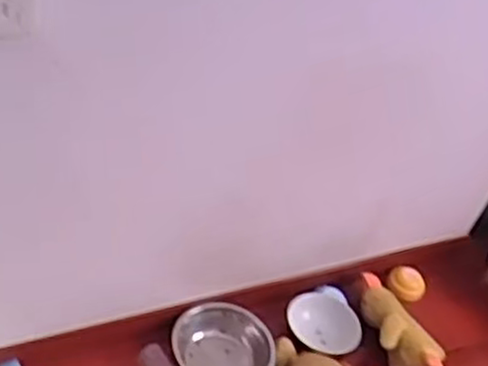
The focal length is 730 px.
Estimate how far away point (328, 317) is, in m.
1.612
